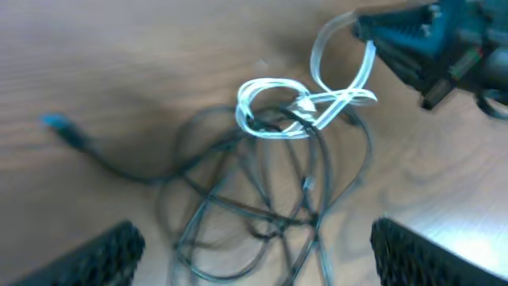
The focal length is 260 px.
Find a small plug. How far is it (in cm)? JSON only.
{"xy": [57, 121], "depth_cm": 22.9}
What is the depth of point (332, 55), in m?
0.42
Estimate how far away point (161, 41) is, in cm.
30.3
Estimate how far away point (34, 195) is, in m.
0.20
